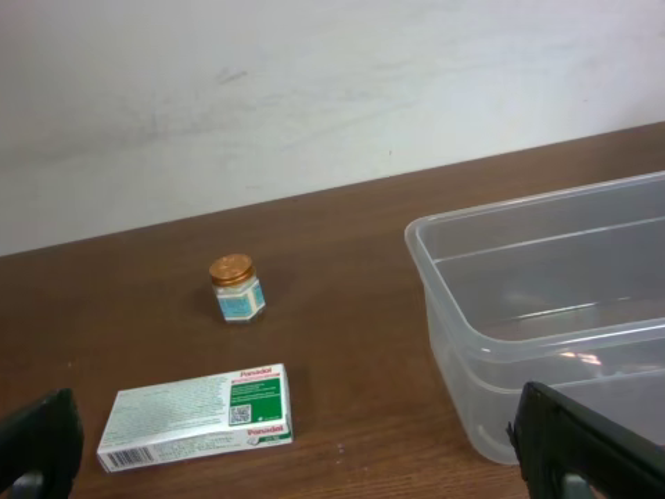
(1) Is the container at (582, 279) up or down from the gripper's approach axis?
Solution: down
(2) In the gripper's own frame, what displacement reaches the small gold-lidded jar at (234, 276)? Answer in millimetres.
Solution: 58 mm to the left, 118 mm down and 268 mm forward
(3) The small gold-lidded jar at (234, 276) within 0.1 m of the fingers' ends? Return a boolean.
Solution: false
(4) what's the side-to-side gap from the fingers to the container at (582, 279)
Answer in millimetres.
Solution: 204 mm to the right
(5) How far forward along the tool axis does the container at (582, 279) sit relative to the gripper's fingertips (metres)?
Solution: 0.212 m
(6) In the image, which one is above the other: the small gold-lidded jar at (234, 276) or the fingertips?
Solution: the small gold-lidded jar at (234, 276)
